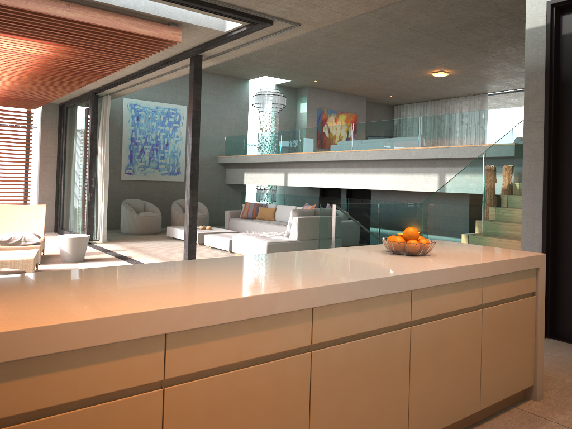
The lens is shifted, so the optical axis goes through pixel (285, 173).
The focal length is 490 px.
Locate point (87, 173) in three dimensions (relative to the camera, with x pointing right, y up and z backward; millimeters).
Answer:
(-3810, -7, -9498)

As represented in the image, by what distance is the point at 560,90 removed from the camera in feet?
14.5

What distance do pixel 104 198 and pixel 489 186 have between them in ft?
23.2

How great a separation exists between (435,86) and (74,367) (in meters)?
14.7

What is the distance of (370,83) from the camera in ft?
48.2

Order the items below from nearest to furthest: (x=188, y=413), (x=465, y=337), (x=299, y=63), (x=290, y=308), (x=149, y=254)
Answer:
(x=188, y=413)
(x=290, y=308)
(x=465, y=337)
(x=149, y=254)
(x=299, y=63)

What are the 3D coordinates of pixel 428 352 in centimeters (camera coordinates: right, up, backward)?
(69, -87, -238)

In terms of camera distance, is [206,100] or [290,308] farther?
[206,100]

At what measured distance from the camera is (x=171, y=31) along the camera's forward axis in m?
5.20

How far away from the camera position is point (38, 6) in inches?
174

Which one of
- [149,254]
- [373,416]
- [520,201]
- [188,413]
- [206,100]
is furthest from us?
[206,100]

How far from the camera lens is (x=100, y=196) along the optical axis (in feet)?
32.7

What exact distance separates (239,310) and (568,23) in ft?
13.8

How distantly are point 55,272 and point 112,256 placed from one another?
21.4 ft

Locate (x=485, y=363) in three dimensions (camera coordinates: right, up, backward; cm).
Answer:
(109, -104, -270)

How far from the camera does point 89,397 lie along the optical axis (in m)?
1.43

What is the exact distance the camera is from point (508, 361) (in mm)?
2848

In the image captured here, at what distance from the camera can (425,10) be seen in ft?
27.8

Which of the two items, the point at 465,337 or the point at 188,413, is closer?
the point at 188,413

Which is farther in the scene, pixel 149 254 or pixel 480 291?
pixel 149 254

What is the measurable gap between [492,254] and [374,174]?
268 inches

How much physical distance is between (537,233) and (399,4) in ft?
16.6

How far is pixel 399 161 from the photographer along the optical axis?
9.26 metres
